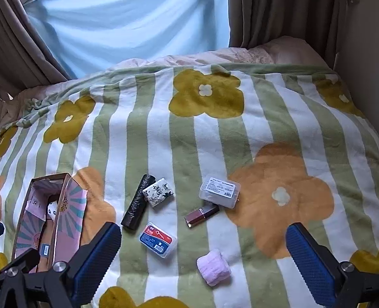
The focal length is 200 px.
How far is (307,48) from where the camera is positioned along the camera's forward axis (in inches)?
25.98

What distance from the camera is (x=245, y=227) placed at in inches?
15.68

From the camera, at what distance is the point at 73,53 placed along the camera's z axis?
0.945 meters

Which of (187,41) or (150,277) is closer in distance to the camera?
(150,277)

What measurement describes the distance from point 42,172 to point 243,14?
102.0 centimetres

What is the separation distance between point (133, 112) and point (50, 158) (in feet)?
1.201

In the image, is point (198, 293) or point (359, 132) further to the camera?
point (359, 132)

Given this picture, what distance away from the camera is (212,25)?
90.8cm

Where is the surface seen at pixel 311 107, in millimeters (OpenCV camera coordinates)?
(358, -146, 485)

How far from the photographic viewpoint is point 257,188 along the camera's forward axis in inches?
17.80

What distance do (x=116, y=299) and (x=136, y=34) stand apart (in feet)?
3.841

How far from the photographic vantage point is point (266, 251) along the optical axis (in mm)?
353

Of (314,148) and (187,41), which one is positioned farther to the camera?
(187,41)

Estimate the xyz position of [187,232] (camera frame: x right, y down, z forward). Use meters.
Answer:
(-0.006, 0.178, 0.423)

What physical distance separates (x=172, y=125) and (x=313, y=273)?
20.63 inches

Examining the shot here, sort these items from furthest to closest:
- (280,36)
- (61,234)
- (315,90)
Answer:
(280,36), (315,90), (61,234)

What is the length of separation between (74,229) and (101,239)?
447 millimetres

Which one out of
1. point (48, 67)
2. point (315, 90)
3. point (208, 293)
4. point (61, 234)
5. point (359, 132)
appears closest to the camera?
point (208, 293)

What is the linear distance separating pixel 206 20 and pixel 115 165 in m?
0.882

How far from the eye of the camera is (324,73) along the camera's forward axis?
0.634m

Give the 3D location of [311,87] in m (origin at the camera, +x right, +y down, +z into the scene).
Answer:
(0.466, -0.269, 0.621)

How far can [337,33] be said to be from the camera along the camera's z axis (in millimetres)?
609

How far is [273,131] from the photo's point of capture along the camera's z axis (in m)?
0.479
